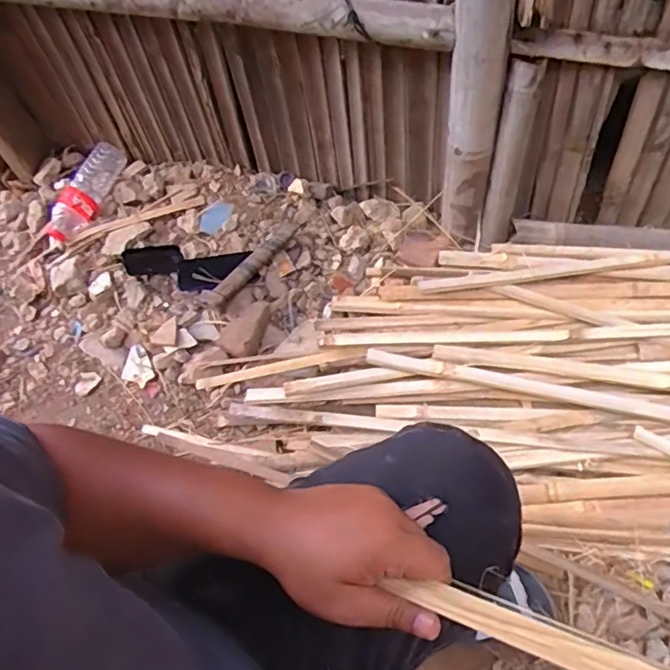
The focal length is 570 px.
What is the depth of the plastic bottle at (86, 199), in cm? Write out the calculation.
Edge pixels: (112, 144), (51, 243)
True size ≈ 23.9 cm
Size in pixels = √((112 − 51)² + (243 − 144)²) = 116 px
Depth = focal length × true size ÷ size in pixels = 570 × 23.9 ÷ 116 = 117.4 cm
